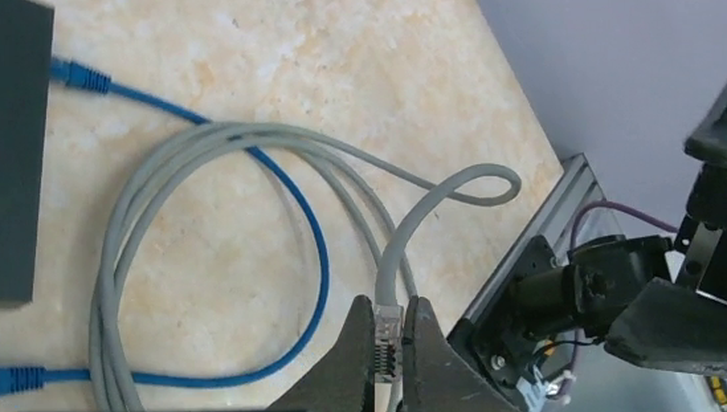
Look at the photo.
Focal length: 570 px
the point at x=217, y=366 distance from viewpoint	343 millimetres
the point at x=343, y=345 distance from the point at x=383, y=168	395 millimetres
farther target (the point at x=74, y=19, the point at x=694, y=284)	the point at x=74, y=19
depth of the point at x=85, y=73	329 millimetres
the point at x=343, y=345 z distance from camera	108 millimetres
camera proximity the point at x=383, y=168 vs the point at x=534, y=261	the point at x=383, y=168
